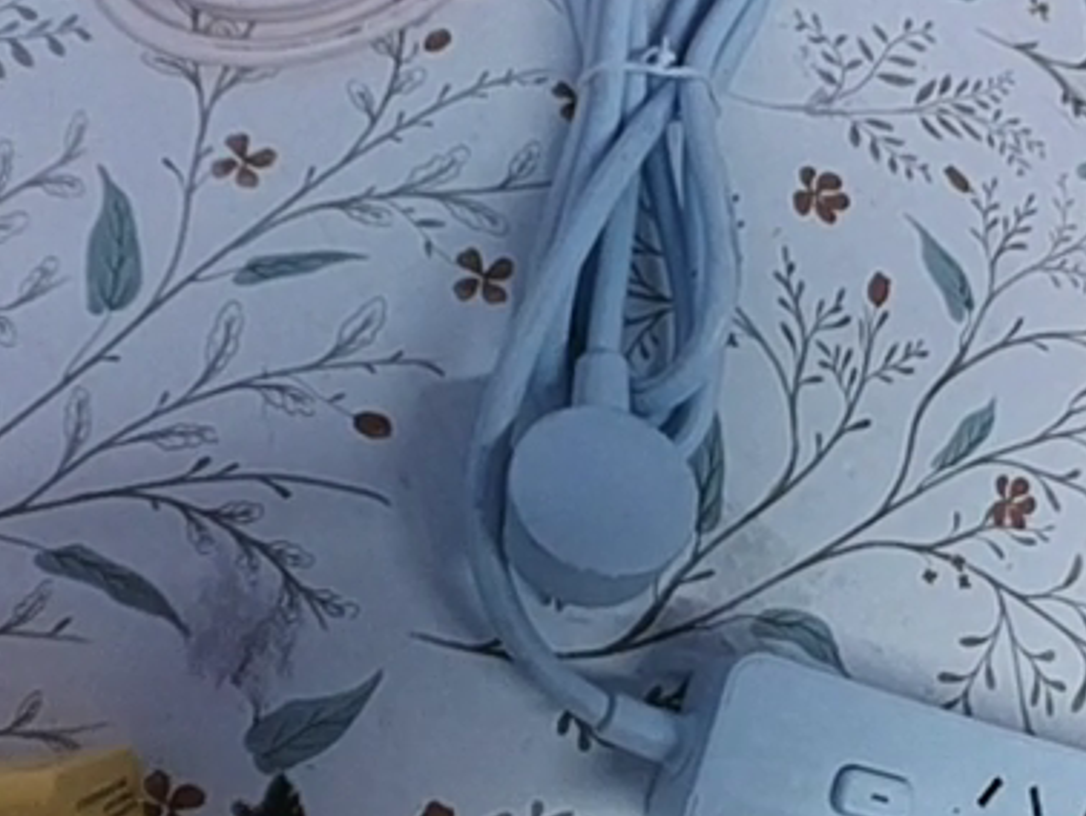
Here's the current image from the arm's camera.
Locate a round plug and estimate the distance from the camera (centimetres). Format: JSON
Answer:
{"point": [596, 504], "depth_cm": 17.5}
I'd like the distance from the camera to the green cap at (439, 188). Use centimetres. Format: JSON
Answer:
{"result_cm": null}
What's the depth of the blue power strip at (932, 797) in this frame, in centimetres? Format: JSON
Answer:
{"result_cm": 18.8}
